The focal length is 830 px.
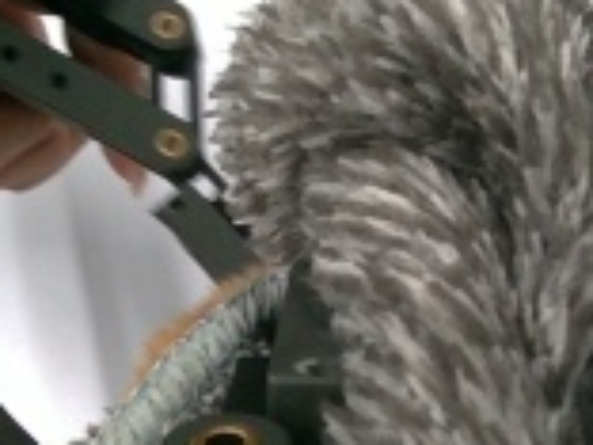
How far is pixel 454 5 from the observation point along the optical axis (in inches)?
3.68

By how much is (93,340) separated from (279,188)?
0.183m

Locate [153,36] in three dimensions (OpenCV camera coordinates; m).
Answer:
(-0.027, -0.035, 0.160)

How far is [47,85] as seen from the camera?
0.495ft

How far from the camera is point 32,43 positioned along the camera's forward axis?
0.151 m

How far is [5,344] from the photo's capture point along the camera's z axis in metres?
0.280

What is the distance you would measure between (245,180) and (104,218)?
0.640ft

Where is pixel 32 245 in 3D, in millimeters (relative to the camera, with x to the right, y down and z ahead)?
(-93, 8, 300)

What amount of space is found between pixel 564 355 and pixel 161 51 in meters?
0.109

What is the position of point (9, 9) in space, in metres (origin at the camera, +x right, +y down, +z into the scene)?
(-0.057, -0.043, 0.171)

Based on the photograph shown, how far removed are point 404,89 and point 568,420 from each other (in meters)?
0.041

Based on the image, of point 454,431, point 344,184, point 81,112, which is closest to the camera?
point 454,431

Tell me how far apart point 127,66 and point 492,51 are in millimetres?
101

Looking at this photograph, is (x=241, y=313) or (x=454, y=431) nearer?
(x=454, y=431)

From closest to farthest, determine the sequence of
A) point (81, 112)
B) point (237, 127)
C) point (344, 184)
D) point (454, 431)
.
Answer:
point (454, 431)
point (344, 184)
point (237, 127)
point (81, 112)

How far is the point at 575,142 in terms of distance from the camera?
0.086m

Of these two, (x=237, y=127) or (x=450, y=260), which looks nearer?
(x=450, y=260)

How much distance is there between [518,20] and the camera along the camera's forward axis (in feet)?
0.301

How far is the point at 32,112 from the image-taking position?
189 mm

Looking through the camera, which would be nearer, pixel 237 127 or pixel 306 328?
pixel 306 328

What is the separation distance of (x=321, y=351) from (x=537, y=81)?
37 millimetres

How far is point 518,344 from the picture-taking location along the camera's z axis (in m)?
0.077

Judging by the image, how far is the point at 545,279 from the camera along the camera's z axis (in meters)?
0.082
